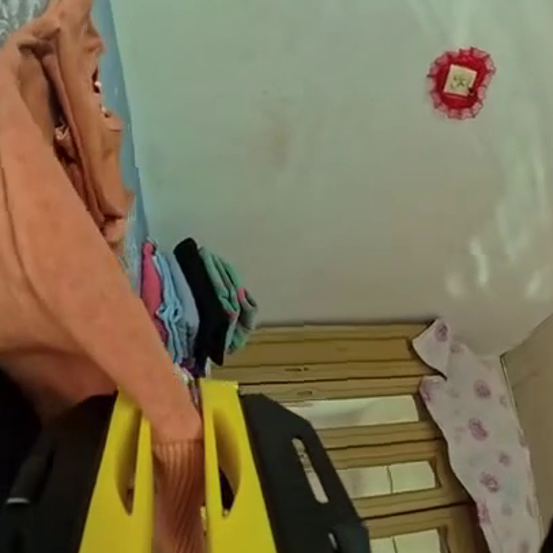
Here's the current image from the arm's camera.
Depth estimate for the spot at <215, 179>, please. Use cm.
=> 162
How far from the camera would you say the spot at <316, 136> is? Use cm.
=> 155
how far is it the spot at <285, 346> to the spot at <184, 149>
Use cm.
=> 143
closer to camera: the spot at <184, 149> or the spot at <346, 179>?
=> spot at <184, 149>
